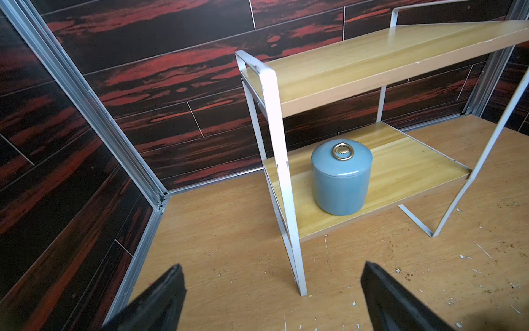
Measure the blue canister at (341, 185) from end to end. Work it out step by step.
Physical size ≈ 9.6 cm
Opposite edges: (341, 139), (341, 215)
Apparent size = 215 - 139 = 76 px
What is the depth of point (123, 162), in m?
0.54
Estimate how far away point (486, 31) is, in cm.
18.8
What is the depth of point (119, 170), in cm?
53.8
